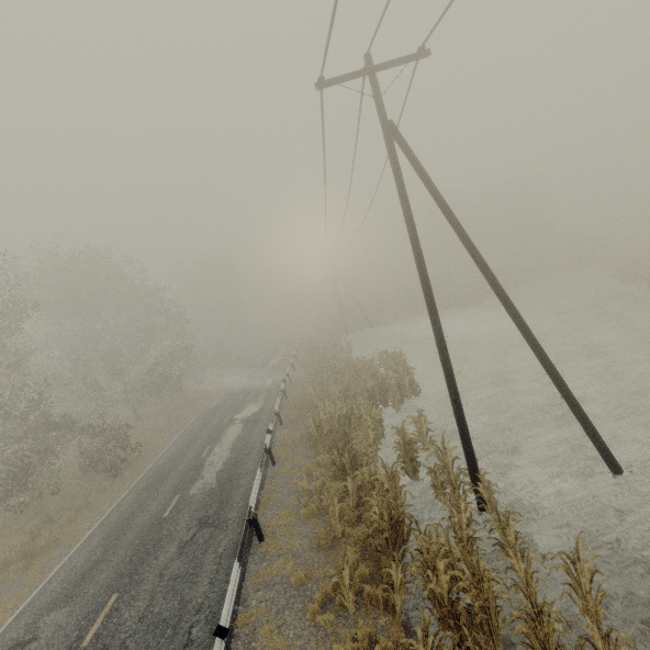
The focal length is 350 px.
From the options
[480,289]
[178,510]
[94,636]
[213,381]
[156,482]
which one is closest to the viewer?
[94,636]

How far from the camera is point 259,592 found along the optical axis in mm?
9125

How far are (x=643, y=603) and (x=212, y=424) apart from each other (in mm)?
22524

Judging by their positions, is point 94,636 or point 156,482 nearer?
point 94,636

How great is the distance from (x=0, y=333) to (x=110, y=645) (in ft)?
55.0

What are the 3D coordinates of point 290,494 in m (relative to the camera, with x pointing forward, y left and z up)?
(13.25, 1.31, -6.33)

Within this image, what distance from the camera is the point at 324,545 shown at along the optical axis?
9.93m

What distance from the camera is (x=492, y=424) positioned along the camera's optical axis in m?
14.8

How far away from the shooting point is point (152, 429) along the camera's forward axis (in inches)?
1128

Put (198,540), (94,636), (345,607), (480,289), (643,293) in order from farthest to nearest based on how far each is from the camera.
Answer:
(480,289)
(643,293)
(198,540)
(94,636)
(345,607)

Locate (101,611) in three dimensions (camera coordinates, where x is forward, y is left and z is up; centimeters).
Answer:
(970, 612, -782)

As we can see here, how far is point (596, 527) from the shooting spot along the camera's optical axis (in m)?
8.56

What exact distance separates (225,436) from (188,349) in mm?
16026

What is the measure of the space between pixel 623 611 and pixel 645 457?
550 cm

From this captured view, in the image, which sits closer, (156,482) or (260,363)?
(156,482)

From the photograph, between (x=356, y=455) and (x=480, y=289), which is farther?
(x=480, y=289)

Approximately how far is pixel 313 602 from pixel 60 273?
3071cm

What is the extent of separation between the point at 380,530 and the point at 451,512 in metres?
1.81

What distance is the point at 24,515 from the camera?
17.9 m
